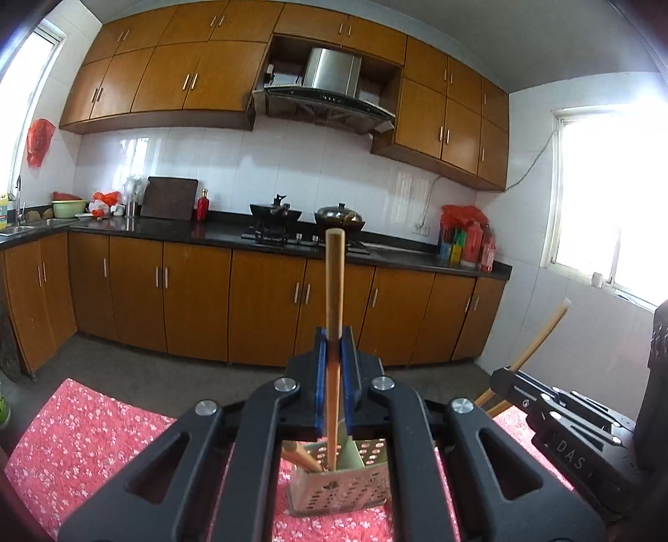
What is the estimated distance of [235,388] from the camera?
4.021 feet

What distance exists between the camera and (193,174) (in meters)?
1.532

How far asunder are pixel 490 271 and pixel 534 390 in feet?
6.300

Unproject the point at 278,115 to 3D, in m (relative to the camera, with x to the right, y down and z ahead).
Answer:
(-0.376, -1.086, 1.508)

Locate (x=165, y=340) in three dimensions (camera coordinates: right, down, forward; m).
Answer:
(-0.967, 0.392, 1.222)

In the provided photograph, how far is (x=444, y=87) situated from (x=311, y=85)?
975mm

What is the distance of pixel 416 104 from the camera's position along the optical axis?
139.6 centimetres

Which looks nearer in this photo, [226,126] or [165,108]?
[165,108]

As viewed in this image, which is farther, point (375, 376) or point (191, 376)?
point (191, 376)

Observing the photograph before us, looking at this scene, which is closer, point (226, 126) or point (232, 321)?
point (232, 321)

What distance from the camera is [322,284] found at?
135.2cm

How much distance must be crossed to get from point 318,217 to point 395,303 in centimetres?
69.0

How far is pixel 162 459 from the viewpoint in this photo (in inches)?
1.64

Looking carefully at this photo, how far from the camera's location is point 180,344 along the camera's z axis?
125.1 cm

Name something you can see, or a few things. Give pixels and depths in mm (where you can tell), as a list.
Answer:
- perforated holder (340,488): 190 mm
- flowered red desk (84,437)

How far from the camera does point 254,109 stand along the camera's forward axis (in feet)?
4.458

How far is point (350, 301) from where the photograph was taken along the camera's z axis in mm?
1419

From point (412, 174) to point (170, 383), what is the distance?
222.1 centimetres
